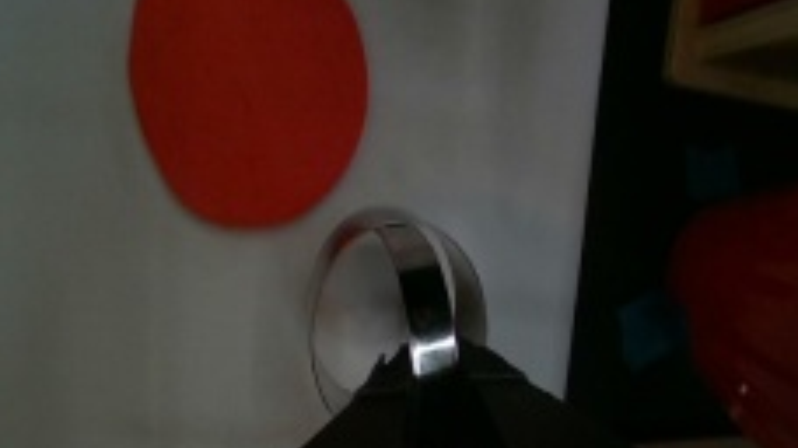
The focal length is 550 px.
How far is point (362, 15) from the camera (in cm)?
22.4
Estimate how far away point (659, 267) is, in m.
0.257
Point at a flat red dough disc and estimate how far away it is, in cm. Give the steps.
Location: (250, 61)
Edge pixels: (134, 96), (359, 31)
Size in pixels = sqrt((359 - 134)^2 + (96 - 31)^2) = 234 px
Real size ≈ 9.2 cm
Depth = focal length * real size / size in pixels = 550 * 9.2 / 234 = 21.6 cm
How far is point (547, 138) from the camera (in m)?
0.242
